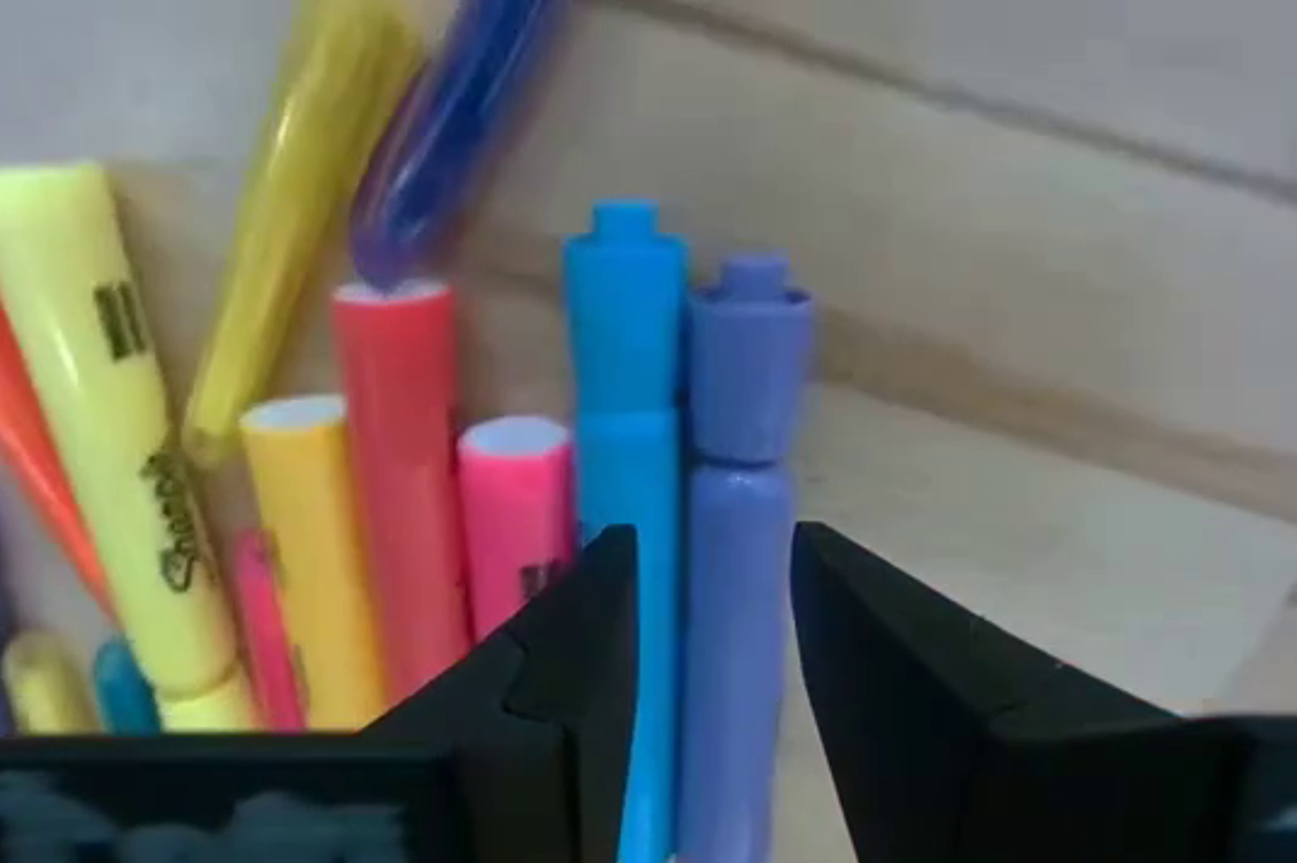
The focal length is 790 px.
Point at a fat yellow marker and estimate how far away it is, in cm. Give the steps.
Pixel: (47, 692)
Edges: (8, 698), (80, 676)
Size in pixels = √((80 - 8)² + (698 - 676)²) = 75 px
Real size ≈ 1.6 cm
Depth = focal length · real size / size in pixels = 790 · 1.6 / 75 = 16.9 cm
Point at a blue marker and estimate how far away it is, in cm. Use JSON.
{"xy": [624, 263], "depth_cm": 10.5}
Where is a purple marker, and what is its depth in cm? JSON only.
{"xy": [752, 323], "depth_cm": 10.5}
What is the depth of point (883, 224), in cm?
11.3
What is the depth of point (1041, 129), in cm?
10.6
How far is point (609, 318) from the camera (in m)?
0.107
